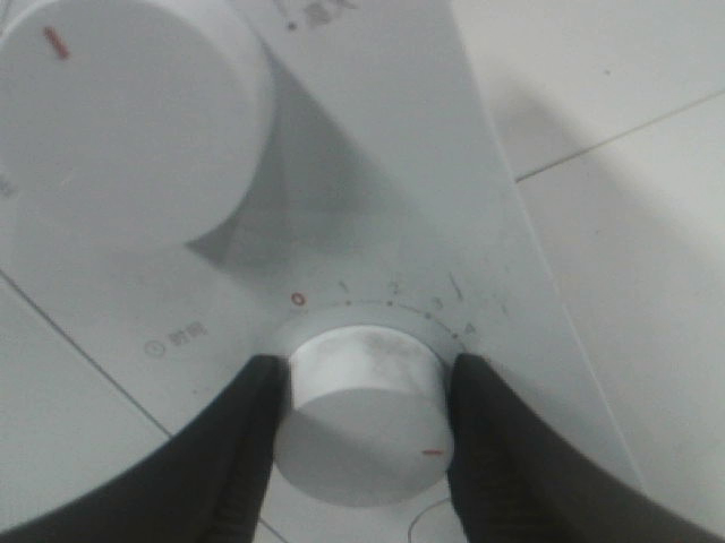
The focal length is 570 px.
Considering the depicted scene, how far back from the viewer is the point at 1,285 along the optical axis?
0.108 meters

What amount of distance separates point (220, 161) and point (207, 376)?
58 mm

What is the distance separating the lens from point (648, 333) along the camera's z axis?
23.3 cm

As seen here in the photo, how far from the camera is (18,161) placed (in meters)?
0.077

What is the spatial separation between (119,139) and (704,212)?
277mm

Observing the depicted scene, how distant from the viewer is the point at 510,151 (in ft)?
1.318

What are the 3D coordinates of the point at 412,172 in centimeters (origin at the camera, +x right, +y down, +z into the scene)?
(0.8, -1.3, 9.6)

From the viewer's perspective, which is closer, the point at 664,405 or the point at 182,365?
the point at 182,365

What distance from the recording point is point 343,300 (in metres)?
0.109

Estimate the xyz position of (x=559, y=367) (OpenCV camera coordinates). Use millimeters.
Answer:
(43, 25, 124)

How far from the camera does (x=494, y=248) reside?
10.5cm

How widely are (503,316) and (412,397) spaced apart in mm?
27

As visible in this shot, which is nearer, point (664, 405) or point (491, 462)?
point (491, 462)

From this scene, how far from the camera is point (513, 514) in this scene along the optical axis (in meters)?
0.083

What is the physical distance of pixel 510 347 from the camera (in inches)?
4.74

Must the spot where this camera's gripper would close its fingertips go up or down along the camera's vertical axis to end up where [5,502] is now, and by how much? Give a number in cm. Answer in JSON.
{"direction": "down", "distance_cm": 2.2}

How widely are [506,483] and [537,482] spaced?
1.4cm

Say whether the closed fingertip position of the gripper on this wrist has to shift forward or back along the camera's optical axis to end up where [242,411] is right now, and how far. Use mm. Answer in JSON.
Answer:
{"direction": "back", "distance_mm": 22}

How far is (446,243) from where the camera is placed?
10.4 centimetres

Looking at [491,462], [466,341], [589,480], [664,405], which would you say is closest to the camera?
[589,480]

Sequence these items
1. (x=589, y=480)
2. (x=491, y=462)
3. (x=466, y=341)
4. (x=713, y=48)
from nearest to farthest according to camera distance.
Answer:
(x=589, y=480) < (x=491, y=462) < (x=466, y=341) < (x=713, y=48)

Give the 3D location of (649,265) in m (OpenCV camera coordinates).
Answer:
(0.131, 0.006, 0.262)

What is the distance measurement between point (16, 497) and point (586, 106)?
399 mm

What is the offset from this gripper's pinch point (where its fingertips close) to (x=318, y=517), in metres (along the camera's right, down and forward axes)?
(-0.016, 0.029, 0.030)

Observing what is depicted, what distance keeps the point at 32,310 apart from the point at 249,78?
70 mm

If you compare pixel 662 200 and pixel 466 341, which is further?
pixel 662 200

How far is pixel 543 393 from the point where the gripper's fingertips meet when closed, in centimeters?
3.8
